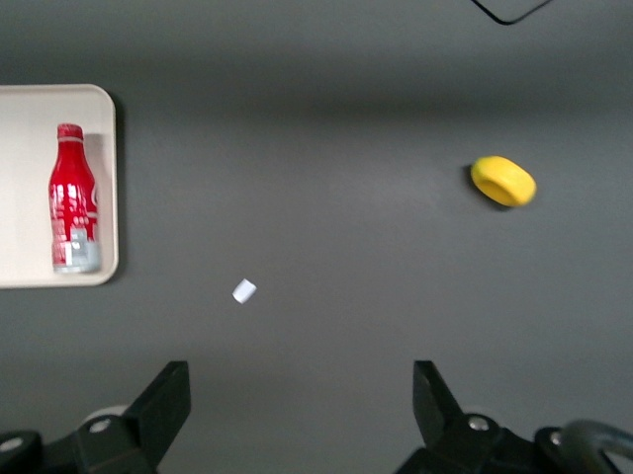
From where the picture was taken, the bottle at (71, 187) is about 47.8 cm away.
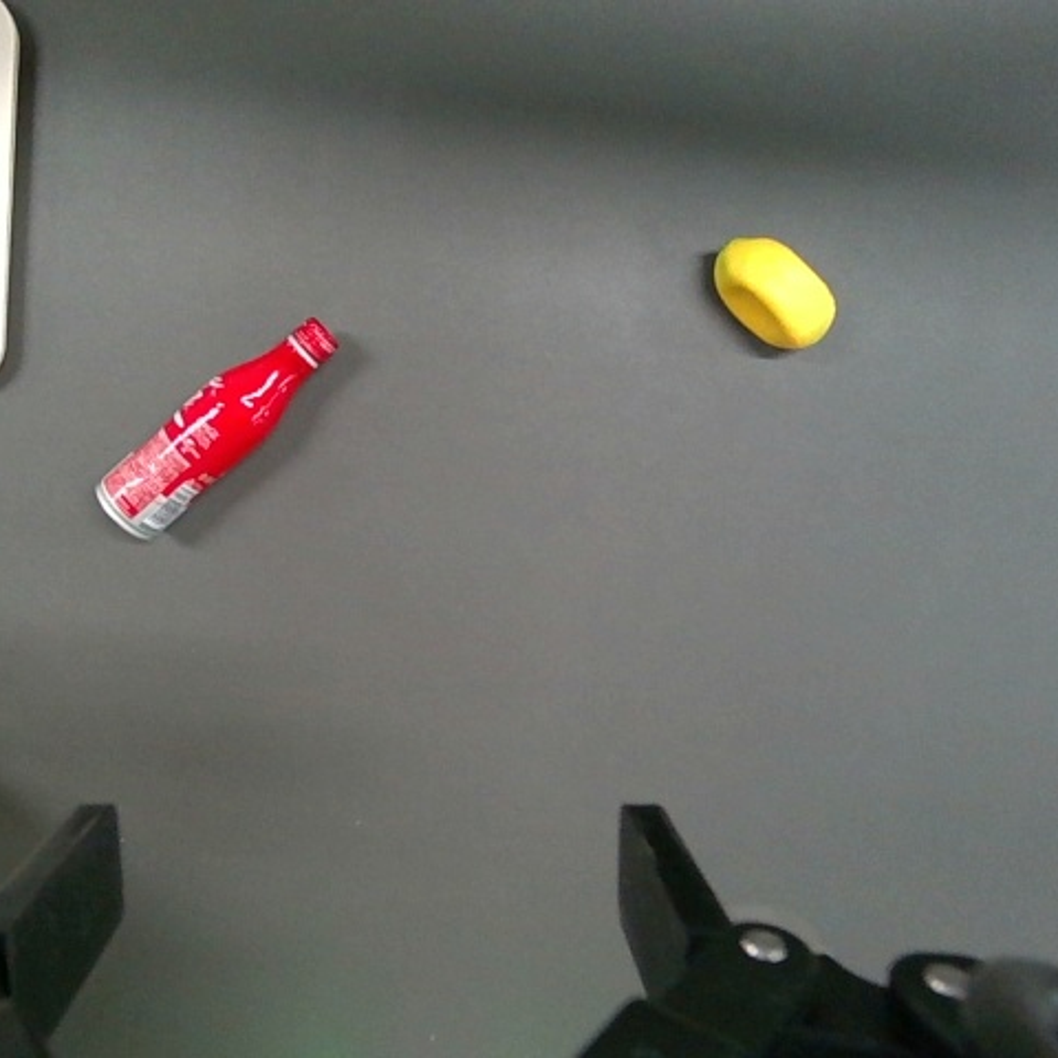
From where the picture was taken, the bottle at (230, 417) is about 55.2 cm away.
